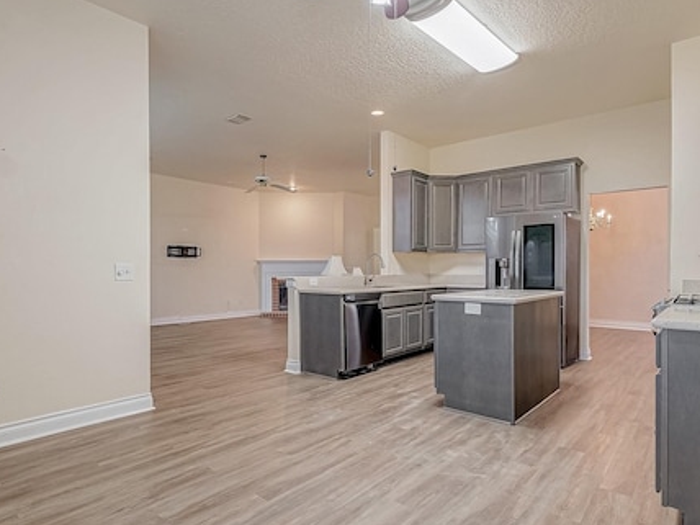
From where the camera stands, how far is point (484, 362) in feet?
10.5

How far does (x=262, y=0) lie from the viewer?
315cm

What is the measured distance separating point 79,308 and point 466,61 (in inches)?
148

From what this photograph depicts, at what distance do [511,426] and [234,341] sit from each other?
4.73 meters

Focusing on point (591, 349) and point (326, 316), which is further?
point (591, 349)

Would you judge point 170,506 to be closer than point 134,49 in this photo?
Yes

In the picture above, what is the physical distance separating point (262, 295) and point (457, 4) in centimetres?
837

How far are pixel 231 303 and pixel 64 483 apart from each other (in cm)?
783

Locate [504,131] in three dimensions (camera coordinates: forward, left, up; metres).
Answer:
(6.06, -2.13, 1.79)

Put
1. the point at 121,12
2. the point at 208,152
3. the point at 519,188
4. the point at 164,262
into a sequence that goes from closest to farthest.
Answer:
the point at 121,12
the point at 519,188
the point at 208,152
the point at 164,262

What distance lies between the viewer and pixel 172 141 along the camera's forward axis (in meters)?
6.56

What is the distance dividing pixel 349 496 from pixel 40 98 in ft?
10.4

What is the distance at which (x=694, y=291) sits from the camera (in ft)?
11.6

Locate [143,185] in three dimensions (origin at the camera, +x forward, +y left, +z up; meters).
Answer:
(3.42, 1.64, 0.60)

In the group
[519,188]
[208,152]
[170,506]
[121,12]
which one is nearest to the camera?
[170,506]

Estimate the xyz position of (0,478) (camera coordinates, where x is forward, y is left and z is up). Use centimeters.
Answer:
(228, 189, -117)

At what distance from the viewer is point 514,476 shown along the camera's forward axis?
2.31m

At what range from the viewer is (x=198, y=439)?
2.81 meters

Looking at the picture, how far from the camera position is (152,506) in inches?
79.3

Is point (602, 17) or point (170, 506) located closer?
point (170, 506)

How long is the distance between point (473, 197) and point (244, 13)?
3852mm

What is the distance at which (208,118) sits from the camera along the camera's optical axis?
562 cm

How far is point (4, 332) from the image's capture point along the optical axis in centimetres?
272
